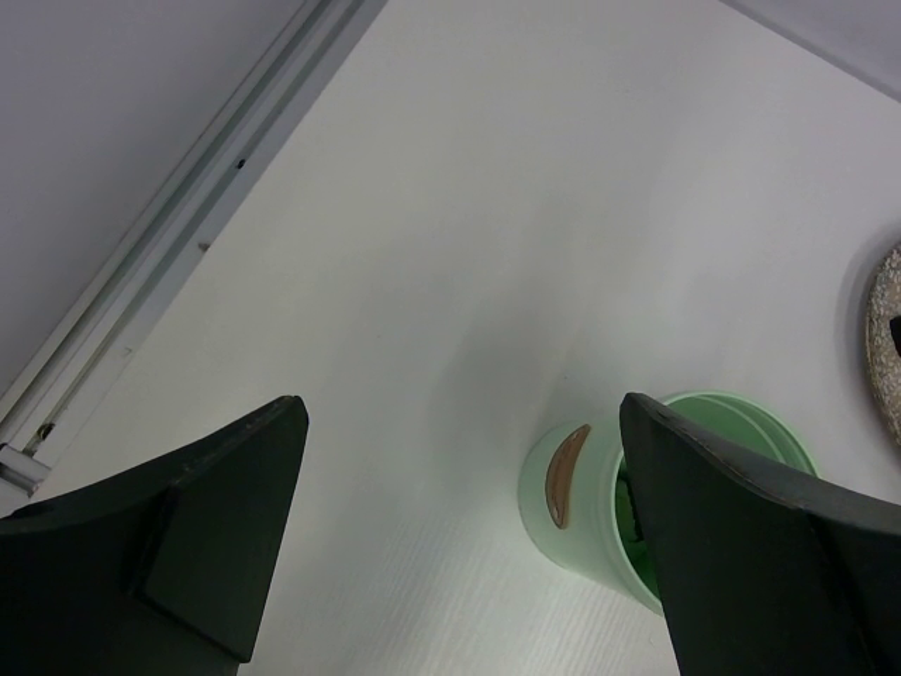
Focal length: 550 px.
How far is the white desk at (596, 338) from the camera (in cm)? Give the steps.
Physical span ≈ 54.1 cm
Opposite edges: (148, 338), (856, 338)
Span in the image = 856 - 148 = 708 px
Depth = focal length * physical span / span in the image = 550 * 54.1 / 708 = 42.0 cm
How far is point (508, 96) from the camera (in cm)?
45.3
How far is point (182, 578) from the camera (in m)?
0.09
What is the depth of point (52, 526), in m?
0.06
